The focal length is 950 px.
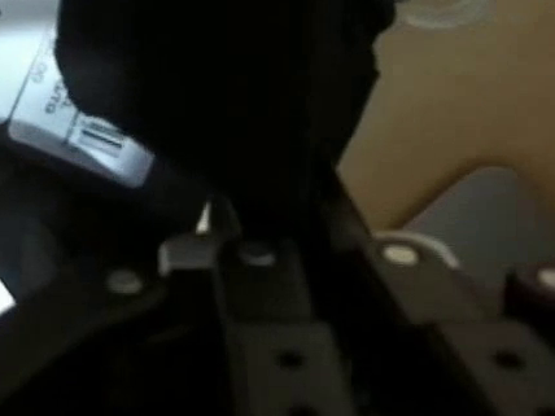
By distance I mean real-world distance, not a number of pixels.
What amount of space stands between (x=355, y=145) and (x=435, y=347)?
301 millimetres

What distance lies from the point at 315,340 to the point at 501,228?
34.0 centimetres

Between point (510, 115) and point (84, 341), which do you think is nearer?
point (84, 341)

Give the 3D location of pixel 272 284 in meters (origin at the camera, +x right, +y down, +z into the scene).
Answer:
(-0.001, 0.010, 0.125)

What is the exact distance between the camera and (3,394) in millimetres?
97

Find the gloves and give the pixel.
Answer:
(226, 11)

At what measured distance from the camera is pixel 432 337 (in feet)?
0.367

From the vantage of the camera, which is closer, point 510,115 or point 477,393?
point 477,393

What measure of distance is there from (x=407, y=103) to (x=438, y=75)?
0.016 m

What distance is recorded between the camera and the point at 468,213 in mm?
428

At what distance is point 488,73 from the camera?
0.403 m

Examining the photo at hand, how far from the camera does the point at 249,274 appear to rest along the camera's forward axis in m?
0.127

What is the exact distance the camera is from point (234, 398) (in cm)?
9.5

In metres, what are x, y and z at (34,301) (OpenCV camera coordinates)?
(-0.030, 0.012, 0.115)

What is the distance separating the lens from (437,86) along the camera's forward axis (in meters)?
0.402

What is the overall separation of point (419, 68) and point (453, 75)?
0.014 m

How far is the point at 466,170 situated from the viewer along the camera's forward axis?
16.67 inches
